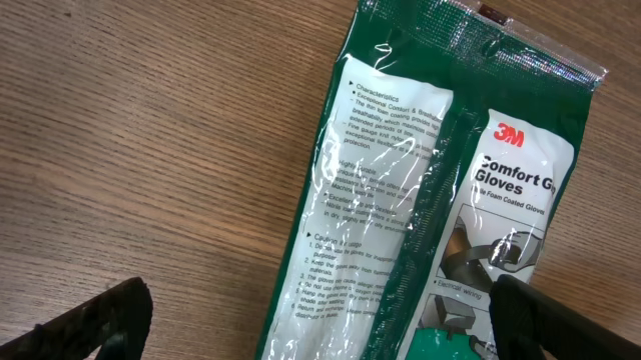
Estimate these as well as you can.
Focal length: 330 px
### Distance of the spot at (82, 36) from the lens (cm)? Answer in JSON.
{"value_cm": 13.0}

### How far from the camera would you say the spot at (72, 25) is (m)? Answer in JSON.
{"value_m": 0.129}

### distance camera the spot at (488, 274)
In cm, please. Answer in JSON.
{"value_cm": 16.1}

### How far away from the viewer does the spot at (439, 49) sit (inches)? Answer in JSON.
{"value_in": 6.0}

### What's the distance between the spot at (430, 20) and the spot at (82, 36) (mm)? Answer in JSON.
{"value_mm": 150}

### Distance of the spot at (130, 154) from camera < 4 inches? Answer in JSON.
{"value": false}

